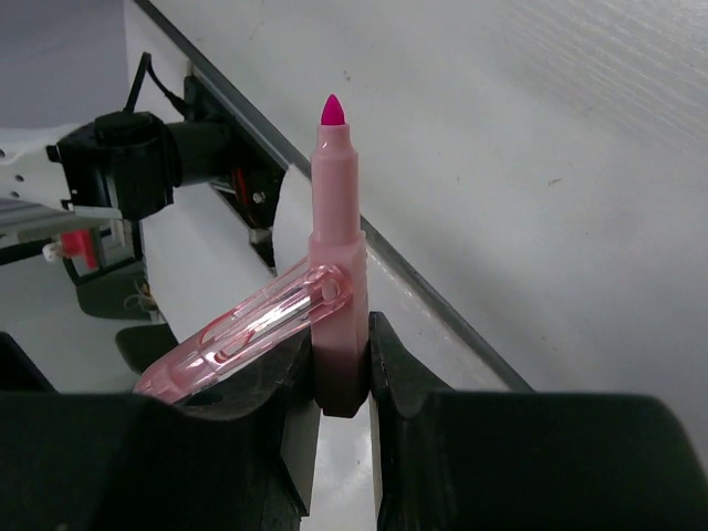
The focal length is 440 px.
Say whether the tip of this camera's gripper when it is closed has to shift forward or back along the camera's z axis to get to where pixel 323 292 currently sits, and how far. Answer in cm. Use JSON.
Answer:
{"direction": "back", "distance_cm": 5.1}

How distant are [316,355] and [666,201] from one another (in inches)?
6.56

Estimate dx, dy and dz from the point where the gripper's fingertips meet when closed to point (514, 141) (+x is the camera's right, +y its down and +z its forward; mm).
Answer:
(84, -82, 75)

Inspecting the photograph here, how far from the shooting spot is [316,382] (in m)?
0.084

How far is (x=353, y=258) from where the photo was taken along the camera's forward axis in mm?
99

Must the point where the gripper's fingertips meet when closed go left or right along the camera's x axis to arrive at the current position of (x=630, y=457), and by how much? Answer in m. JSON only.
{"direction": "right", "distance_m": 0.025}

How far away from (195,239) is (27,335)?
2587 mm

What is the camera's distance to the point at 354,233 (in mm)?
101

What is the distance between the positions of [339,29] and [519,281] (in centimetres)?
20.6

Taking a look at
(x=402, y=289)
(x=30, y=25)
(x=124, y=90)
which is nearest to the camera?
(x=402, y=289)

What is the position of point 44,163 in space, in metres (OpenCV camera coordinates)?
(-0.261, -0.081, 0.351)

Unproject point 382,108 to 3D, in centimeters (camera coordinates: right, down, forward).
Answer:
(1.2, -10.1, 28.7)

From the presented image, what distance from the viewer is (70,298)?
2700mm

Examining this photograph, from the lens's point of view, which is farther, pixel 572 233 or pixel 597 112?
pixel 572 233

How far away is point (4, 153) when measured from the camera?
347 mm

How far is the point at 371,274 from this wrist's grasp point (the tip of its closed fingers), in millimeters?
193

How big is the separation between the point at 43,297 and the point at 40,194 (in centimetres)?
282.0

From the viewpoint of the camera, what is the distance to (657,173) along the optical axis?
0.180 m

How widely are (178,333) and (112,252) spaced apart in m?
0.709

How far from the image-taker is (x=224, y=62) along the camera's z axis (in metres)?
0.430

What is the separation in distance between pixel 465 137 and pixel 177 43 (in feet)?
1.320

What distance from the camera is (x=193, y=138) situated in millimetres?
408

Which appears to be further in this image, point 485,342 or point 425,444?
point 485,342

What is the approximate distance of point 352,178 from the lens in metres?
0.096

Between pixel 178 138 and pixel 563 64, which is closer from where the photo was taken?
pixel 563 64

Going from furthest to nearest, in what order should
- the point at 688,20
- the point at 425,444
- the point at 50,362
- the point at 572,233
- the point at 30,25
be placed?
the point at 50,362
the point at 30,25
the point at 572,233
the point at 688,20
the point at 425,444

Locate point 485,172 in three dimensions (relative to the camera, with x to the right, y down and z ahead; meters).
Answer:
(0.068, -0.051, 0.243)
